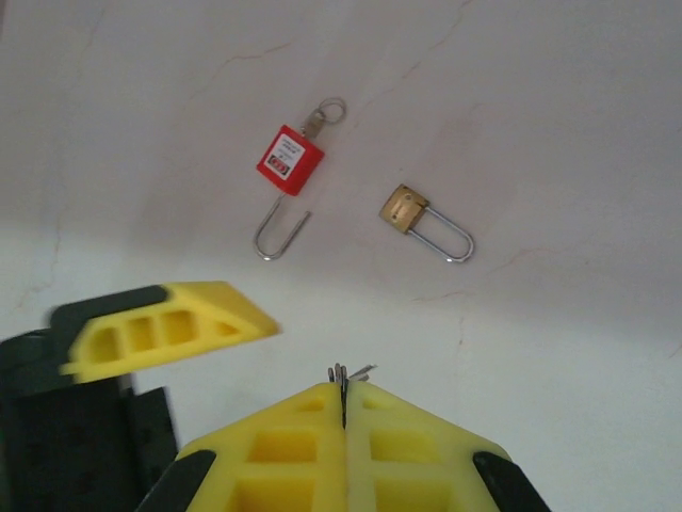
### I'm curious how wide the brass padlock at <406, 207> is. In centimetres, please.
2.4 centimetres

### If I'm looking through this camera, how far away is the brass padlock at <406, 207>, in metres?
0.308 metres

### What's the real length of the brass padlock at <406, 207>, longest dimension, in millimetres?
73 millimetres

